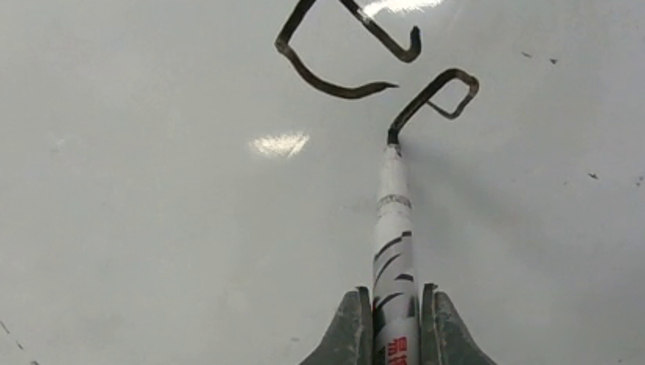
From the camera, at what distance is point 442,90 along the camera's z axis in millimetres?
176

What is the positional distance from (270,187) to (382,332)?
10.0cm

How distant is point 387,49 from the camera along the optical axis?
176 mm

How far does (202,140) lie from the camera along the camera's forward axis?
207mm

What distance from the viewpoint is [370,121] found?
0.19 m

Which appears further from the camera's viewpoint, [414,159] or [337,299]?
[337,299]

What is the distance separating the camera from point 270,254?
219 mm

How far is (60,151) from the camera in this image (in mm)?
227

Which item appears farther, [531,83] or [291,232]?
[291,232]

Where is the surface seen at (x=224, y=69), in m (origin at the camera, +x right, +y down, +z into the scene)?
(-0.026, -0.031, 0.195)

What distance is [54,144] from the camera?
0.744 ft

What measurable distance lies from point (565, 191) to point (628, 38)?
4.4 centimetres

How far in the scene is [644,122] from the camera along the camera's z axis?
0.528 feet

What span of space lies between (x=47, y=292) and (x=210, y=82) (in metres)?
0.12

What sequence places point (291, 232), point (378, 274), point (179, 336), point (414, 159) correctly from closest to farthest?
point (378, 274) < point (414, 159) < point (291, 232) < point (179, 336)

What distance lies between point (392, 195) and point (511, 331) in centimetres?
7.0

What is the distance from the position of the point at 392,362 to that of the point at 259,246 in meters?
0.12

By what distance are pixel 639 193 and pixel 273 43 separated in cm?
10.5

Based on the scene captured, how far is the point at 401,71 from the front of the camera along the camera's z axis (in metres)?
0.18

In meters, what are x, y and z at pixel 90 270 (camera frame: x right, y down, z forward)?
(-0.081, 0.031, 0.248)

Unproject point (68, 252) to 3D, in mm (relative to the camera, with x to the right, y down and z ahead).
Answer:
(-88, 25, 248)

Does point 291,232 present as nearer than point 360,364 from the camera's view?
No

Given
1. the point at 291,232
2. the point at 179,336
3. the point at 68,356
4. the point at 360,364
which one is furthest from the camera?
the point at 68,356
